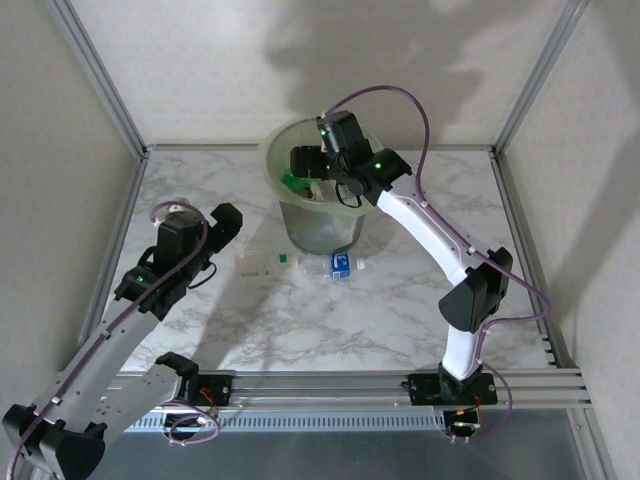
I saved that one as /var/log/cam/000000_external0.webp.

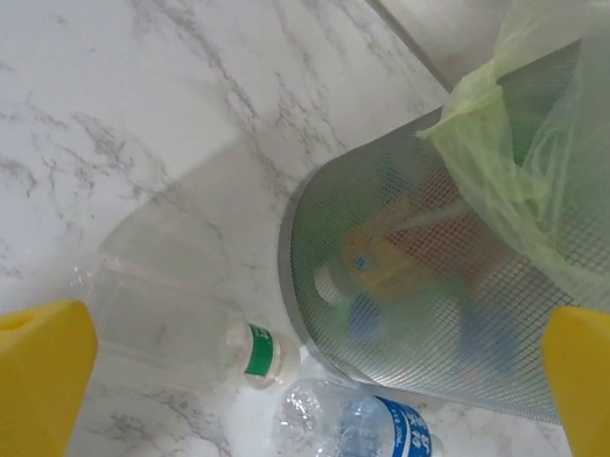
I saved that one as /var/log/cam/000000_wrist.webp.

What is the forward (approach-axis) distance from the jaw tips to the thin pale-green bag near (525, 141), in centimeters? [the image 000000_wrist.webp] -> ~13.4 centimeters
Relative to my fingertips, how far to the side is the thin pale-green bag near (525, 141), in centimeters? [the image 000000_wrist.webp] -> right by 9.8 centimeters
